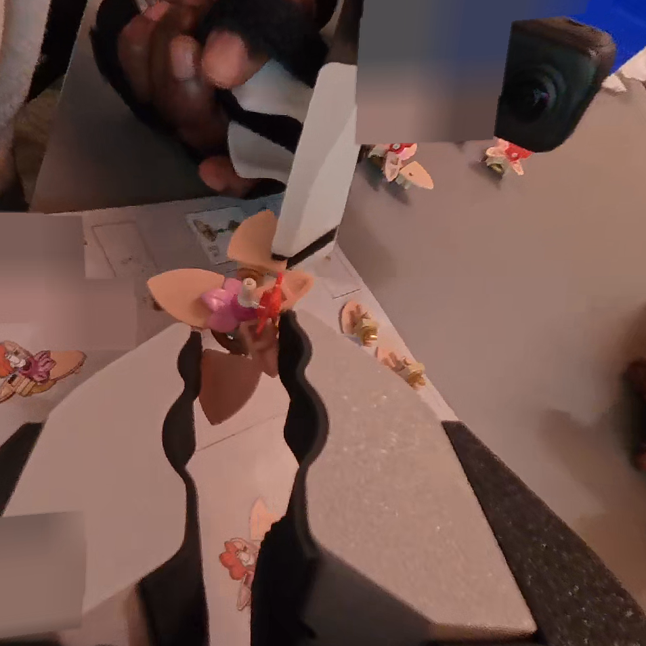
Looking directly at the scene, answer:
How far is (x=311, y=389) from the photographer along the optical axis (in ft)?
0.330

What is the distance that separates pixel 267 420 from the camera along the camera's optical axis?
0.606 ft

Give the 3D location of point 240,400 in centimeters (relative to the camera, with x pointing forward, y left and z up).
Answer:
(13.4, 2.2, -2.0)

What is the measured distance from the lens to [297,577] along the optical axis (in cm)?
15.7

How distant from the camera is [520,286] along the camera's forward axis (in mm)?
320

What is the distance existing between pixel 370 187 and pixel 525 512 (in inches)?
9.41

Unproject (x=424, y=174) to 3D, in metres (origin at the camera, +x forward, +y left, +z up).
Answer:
(0.311, -0.051, 0.077)

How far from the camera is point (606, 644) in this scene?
0.064 meters

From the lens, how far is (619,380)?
1.041ft

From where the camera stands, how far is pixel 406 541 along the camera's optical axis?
0.240ft

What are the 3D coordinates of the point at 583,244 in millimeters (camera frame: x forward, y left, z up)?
(389, -165, 48)

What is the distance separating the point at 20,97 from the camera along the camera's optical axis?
18.3 centimetres

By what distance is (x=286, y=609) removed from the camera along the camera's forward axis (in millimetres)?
151
